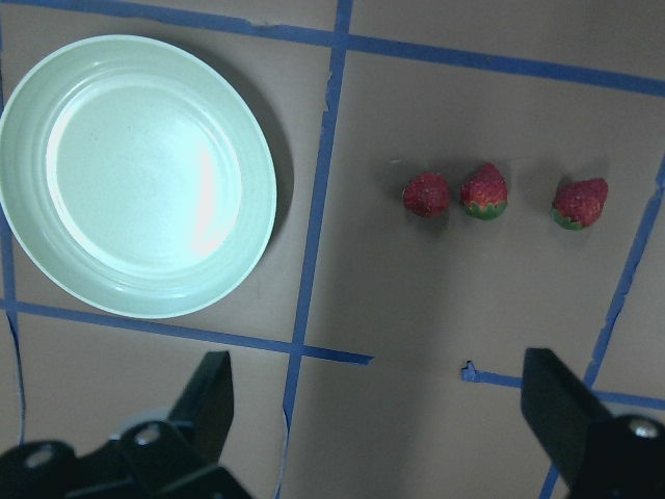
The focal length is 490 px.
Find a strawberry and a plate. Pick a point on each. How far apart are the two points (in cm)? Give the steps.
Strawberry: at (483, 197), depth ≈ 32.2 cm
Plate: at (139, 191), depth ≈ 35.3 cm
Offset in the image plane ≈ 24.1 cm
Depth offset = 35.3 - 32.2 = 3.1 cm
Total distance = √(offset in the image plane² + depth offset²) = √(24.1² + 3.1²) = 24.3 cm
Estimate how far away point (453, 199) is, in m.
0.35
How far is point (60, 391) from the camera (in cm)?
42.2
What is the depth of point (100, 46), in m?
0.31
